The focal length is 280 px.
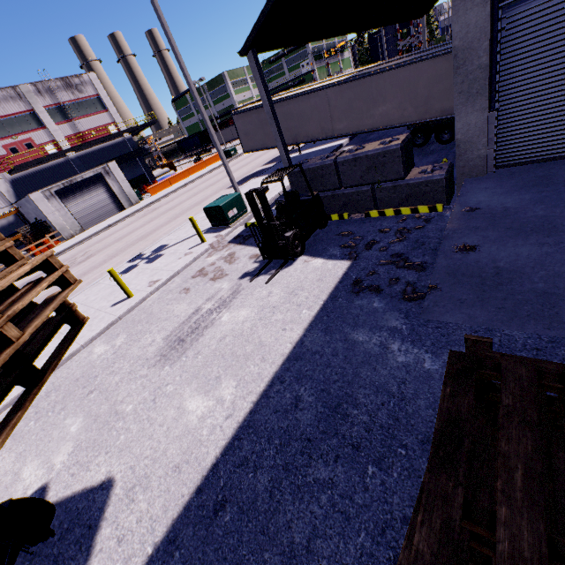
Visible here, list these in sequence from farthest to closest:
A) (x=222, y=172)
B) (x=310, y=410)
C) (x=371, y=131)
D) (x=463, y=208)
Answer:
(x=222, y=172)
(x=371, y=131)
(x=463, y=208)
(x=310, y=410)

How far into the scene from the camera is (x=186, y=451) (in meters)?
4.40

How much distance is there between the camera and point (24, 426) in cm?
635

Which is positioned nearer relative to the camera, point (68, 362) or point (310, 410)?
point (310, 410)

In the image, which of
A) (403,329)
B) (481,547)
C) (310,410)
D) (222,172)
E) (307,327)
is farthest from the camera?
(222,172)

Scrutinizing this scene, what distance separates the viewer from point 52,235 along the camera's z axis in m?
29.2

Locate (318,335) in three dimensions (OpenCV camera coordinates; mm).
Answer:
(692, 1016, 5465)

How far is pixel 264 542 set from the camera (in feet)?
10.3

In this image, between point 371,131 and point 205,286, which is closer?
point 205,286

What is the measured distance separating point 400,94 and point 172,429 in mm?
17269

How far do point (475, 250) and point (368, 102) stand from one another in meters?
13.5

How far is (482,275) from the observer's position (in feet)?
16.4

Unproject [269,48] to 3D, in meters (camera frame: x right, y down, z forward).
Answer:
(-0.45, -8.17, 9.88)

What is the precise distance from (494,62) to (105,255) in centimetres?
2026

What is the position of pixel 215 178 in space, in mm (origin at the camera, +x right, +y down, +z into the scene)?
(-6934, -10792, 29391)

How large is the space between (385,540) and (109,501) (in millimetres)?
3873

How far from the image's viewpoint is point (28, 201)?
2766 centimetres

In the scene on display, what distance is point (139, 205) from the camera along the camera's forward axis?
31.5 meters

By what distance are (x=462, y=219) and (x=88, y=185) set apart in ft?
115

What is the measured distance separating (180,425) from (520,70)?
33.6ft

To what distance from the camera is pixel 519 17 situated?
5.91 m

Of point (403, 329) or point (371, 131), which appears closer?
point (403, 329)

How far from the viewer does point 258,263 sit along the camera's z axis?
900 cm
